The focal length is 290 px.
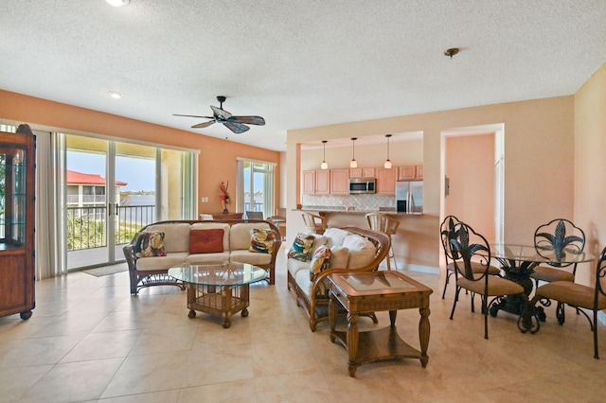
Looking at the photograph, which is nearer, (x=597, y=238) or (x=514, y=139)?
(x=597, y=238)

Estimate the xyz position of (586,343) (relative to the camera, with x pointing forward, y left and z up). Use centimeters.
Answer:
(256, -248, -125)

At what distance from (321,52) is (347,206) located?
5.59 metres

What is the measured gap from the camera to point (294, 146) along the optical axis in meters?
6.37

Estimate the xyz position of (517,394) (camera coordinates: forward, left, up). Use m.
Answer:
(1.91, -1.40, -1.26)

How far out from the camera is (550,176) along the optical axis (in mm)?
4160

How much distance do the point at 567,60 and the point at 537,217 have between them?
2183mm

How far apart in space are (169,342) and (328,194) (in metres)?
6.32

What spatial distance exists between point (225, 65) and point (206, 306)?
8.50 feet

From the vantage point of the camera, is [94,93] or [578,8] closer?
[578,8]

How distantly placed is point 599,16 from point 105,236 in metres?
6.97

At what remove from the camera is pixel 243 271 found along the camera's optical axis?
3346mm

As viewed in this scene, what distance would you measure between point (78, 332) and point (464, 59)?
462 cm

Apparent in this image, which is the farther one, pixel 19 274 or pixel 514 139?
pixel 514 139

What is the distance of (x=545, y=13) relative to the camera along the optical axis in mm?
2268

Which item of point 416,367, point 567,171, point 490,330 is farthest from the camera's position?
point 567,171

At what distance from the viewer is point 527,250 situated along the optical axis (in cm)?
326

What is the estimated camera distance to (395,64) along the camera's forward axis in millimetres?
3170

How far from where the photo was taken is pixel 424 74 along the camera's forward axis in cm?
340

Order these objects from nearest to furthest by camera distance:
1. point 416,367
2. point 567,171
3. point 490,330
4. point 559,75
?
point 416,367
point 490,330
point 559,75
point 567,171

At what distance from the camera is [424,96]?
4129 millimetres

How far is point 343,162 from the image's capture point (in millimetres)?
8273

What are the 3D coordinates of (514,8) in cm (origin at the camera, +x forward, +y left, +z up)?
(221, -160, 145)
